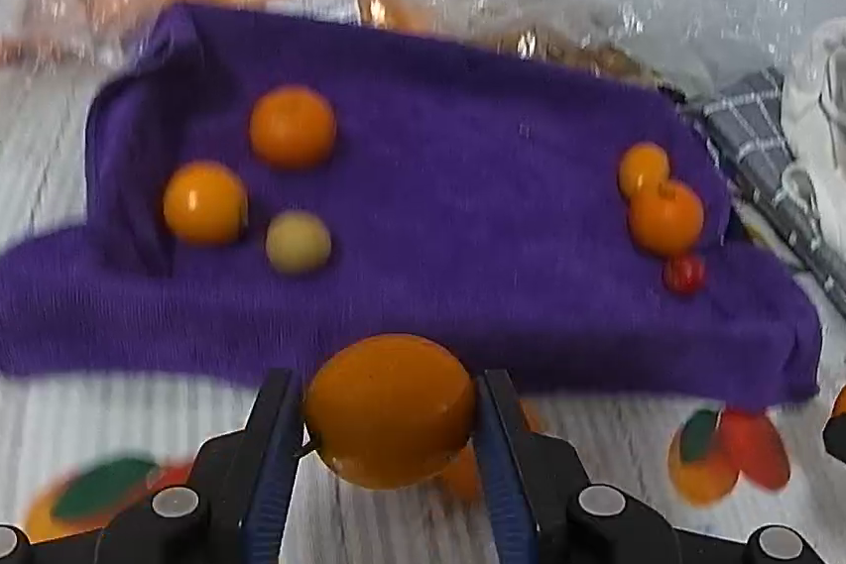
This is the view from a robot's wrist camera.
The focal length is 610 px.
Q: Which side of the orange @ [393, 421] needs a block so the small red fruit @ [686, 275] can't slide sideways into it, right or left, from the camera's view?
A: right
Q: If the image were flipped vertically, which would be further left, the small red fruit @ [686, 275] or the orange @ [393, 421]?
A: the orange
